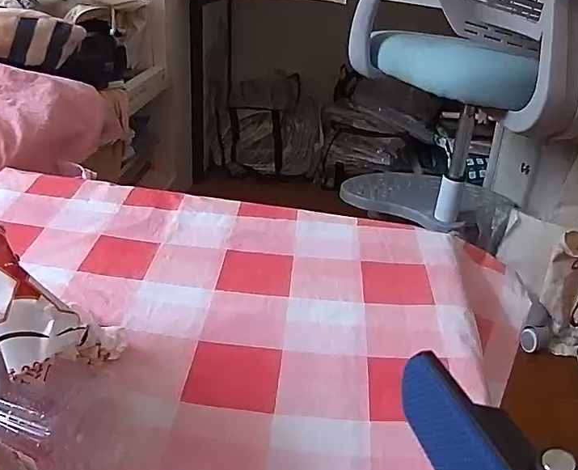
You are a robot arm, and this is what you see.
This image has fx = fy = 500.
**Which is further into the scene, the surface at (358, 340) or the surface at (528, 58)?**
the surface at (528, 58)

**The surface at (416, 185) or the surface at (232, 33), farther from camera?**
the surface at (232, 33)

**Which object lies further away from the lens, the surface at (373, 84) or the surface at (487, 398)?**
the surface at (373, 84)

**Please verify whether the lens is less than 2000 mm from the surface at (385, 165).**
yes

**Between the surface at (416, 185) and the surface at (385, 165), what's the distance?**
330 mm

